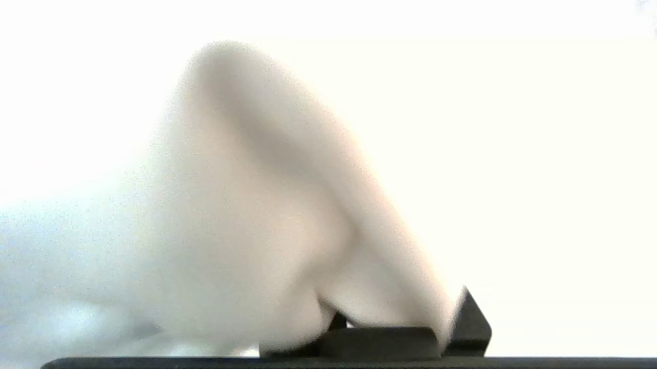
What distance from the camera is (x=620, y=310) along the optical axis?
0.220 meters

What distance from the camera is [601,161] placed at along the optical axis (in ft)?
0.817

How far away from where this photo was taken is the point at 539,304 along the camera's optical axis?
0.782 feet

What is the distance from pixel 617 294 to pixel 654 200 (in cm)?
7.2

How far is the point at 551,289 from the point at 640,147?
0.413 feet

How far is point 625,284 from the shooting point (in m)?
0.223

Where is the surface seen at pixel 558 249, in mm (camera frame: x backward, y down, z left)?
(-244, 46, -173)

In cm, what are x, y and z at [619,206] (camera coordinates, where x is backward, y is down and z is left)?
(-23.7, 1.4, -21.3)

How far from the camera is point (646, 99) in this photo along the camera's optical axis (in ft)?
0.818

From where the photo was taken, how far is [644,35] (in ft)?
0.848

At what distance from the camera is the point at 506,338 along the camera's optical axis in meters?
0.239

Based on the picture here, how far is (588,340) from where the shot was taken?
22.3cm

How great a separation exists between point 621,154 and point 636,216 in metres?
0.048

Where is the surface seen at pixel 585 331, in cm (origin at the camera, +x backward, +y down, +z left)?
(-22.5, 9.9, -17.9)

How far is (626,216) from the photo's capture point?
0.766 ft
